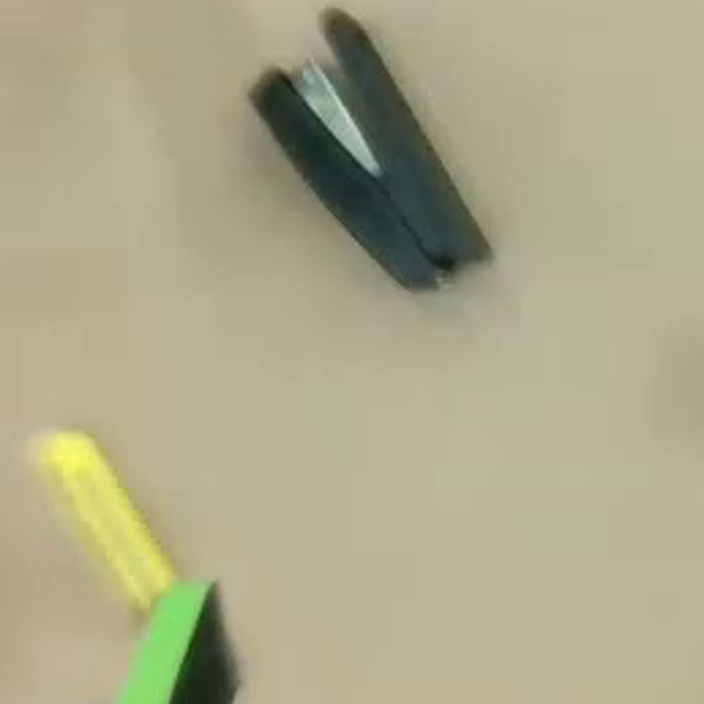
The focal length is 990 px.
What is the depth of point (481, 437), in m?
0.403
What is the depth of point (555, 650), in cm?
39.5
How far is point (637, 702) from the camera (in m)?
0.388
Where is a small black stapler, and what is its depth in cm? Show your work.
Position in the image: (342, 121)
Edges: (306, 64), (449, 277)
Span in pixels = √((449 − 306)² + (277 − 64)²) = 257 px
True span ≈ 10.8 cm
Depth = focal length × true span / span in pixels = 990 × 10.8 / 257 = 41.6 cm
